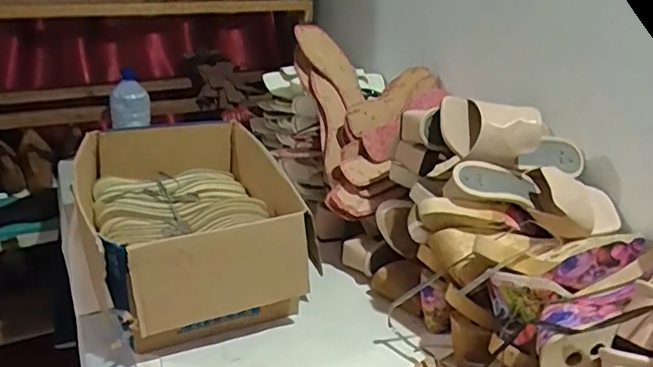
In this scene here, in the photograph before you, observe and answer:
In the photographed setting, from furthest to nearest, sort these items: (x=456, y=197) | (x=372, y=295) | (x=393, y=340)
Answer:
1. (x=372, y=295)
2. (x=393, y=340)
3. (x=456, y=197)

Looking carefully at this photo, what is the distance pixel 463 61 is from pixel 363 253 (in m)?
0.416

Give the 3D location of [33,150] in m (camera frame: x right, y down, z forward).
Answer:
(-0.660, -0.074, 1.272)

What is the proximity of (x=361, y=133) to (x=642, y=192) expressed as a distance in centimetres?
40.9

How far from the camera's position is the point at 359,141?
904 millimetres

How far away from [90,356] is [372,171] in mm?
487

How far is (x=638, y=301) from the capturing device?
52.2cm

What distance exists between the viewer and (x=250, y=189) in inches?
39.17

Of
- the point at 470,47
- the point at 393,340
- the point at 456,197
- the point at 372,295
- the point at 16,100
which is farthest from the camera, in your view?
the point at 16,100

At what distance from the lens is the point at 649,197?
2.329ft

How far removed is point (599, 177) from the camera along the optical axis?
782 millimetres

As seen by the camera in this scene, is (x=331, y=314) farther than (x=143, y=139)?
No

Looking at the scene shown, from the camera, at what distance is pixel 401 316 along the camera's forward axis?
2.715 feet

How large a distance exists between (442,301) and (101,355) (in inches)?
18.07

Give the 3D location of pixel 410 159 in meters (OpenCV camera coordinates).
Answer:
(0.124, -0.036, 0.835)

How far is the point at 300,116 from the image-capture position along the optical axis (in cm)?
109.6

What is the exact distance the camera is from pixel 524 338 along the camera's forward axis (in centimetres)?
63.6

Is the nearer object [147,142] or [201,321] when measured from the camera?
[201,321]

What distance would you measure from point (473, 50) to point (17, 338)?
4.301 feet

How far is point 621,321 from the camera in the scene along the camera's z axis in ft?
1.691

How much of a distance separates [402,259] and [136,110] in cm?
66.4

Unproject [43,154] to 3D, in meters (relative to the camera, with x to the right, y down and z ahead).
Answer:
(-0.642, -0.066, 1.279)
